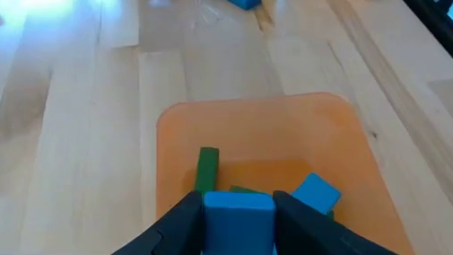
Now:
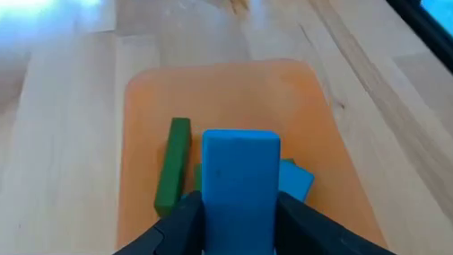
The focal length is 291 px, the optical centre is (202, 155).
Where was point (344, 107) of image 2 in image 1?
[376, 136]
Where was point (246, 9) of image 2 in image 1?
[272, 25]
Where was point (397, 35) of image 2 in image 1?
[432, 57]
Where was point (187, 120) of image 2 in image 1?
[216, 150]
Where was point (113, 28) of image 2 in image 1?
[136, 43]
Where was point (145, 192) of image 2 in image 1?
hidden
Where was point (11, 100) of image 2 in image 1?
[34, 118]
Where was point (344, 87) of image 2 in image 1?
[376, 114]
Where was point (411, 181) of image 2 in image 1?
[448, 221]
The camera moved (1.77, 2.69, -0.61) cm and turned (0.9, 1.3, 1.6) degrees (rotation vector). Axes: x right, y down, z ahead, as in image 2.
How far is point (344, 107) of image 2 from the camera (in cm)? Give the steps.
Match in image 1: (376, 136)
Lens distortion: small
Corrected for the turn = (376, 136) rotated by (-0.9, -1.3, -1.6) degrees = (366, 136)
Disparity in y = 136 - 107 = 29 px
Pixels from centre = 136 - 155 = -19 px
Depth = (focal length * move down - pixels from centre * move ahead) / disparity = (291 * 2.69 - (-19) * (-0.61)) / 29 = (782.79 - 11.59) / 29 = 771.2 / 29 = 26.6 cm
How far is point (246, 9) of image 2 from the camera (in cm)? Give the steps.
Match in image 1: (272, 25)
Lens distortion: small
Corrected for the turn = (272, 25) rotated by (-0.9, -1.3, -1.6) degrees = (261, 29)
Disparity in y = 29 - 9 = 20 px
Pixels from centre = 29 - 155 = -126 px
Depth = (focal length * move down - pixels from centre * move ahead) / disparity = (291 * 2.69 - (-126) * (-0.61)) / 20 = (782.79 - 76.86) / 20 = 705.93 / 20 = 35.3 cm
